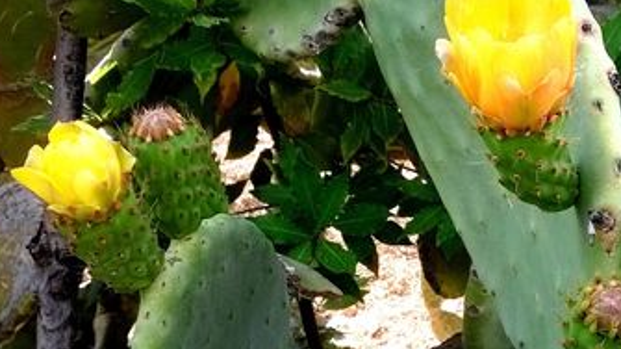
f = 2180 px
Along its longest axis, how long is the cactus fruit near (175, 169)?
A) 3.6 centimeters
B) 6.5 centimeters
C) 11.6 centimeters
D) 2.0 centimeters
B)
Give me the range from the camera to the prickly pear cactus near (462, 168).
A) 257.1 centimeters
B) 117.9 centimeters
B)
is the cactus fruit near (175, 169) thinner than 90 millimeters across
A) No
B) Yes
B)
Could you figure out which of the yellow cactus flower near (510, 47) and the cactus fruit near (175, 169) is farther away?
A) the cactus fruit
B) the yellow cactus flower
A)
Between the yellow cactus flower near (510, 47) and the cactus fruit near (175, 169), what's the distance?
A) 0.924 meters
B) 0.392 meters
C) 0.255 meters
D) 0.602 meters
C)
